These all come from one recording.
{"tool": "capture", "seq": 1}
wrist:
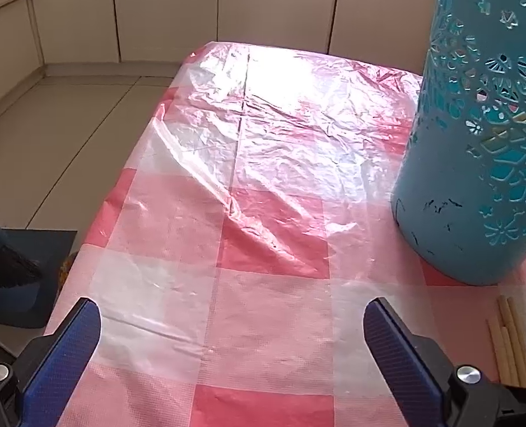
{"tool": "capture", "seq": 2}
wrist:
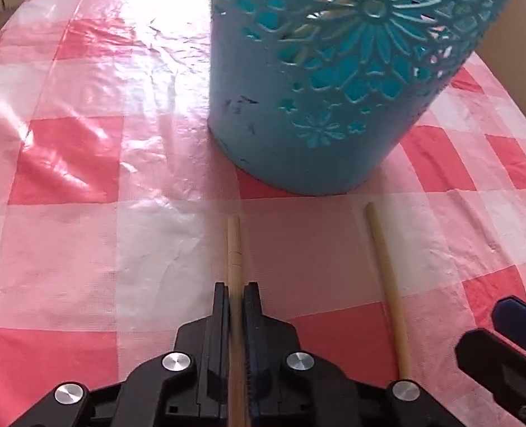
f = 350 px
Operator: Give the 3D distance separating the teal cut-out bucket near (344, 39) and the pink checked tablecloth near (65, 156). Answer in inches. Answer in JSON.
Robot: {"estimate_in": 5.2}
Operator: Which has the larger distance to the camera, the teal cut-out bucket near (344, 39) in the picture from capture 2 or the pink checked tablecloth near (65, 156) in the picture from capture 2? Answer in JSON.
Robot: {"estimate": "pink checked tablecloth"}
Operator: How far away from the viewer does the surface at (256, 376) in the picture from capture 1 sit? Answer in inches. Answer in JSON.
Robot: {"estimate_in": 4.9}
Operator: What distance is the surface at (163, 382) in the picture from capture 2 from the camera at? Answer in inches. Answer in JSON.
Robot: {"estimate_in": 2.7}
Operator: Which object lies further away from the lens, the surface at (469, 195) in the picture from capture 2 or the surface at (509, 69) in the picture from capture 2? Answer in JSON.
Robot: {"estimate": "surface at (509, 69) in the picture from capture 2"}
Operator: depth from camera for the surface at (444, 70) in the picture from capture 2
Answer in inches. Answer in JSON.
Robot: {"estimate_in": 4.0}
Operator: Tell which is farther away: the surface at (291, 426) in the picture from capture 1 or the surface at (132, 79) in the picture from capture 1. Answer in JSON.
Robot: {"estimate": "surface at (132, 79) in the picture from capture 1"}
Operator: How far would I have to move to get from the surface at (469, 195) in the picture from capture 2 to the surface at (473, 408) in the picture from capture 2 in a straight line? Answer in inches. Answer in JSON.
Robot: {"estimate_in": 5.2}
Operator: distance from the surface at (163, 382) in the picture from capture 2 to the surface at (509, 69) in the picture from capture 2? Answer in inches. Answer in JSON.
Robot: {"estimate_in": 41.2}
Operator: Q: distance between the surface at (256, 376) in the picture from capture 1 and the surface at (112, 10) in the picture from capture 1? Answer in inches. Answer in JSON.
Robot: {"estimate_in": 48.5}
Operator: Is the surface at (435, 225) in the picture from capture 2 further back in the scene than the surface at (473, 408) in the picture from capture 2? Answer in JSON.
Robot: {"estimate": true}
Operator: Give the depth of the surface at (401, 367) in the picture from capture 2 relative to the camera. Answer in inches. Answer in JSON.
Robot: {"estimate_in": 5.0}
